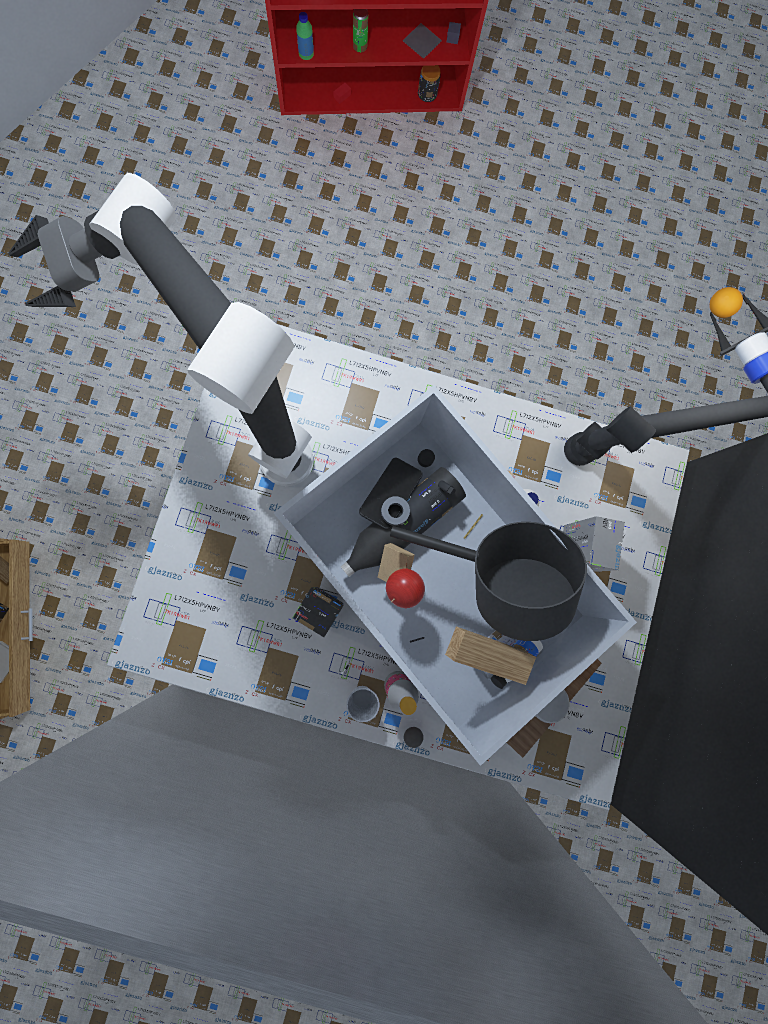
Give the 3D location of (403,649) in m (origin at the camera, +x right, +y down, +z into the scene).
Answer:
(0.043, 0.305, 1.291)

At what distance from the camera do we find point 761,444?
4.017 feet

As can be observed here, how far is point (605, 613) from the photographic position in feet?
3.897

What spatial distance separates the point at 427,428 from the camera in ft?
4.386

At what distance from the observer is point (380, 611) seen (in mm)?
1298

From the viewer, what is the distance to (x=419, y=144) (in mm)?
2376

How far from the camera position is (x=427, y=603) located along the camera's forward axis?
4.287ft

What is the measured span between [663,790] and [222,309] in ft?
4.056

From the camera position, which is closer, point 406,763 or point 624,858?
point 406,763

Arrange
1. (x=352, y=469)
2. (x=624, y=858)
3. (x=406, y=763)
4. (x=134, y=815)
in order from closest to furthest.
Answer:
1. (x=134, y=815)
2. (x=352, y=469)
3. (x=406, y=763)
4. (x=624, y=858)

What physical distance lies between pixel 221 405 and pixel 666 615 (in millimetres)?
1157

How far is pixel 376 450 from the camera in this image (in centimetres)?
124.5

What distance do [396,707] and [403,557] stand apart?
292mm

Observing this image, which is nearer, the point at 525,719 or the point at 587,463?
the point at 525,719

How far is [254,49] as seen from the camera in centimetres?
238.4

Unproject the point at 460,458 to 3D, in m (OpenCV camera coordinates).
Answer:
(0.169, -0.118, 1.285)

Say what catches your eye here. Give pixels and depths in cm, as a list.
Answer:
- ball (413, 737): 123.1 cm
- bottle (401, 692): 111.2 cm

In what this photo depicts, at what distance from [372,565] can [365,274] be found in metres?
1.479
